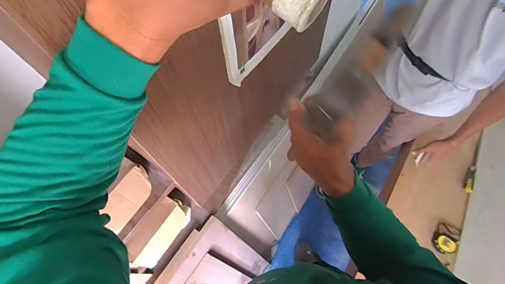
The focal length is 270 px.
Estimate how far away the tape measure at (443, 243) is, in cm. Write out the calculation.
Edges: (431, 241), (458, 241)
Actual span across the view ≈ 9.3 cm
Span in pixels = 458 - 431 = 27 px
Depth = focal length * actual span / span in pixels = 270 * 9.3 / 27 = 93.0 cm
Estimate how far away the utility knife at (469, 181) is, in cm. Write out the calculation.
Edges: (472, 165), (467, 193)
Actual span across the view ≈ 11.1 cm
Span in pixels = sqrt((472 - 467)^2 + (193 - 165)^2) = 28 px
Depth = focal length * actual span / span in pixels = 270 * 11.1 / 28 = 107.0 cm
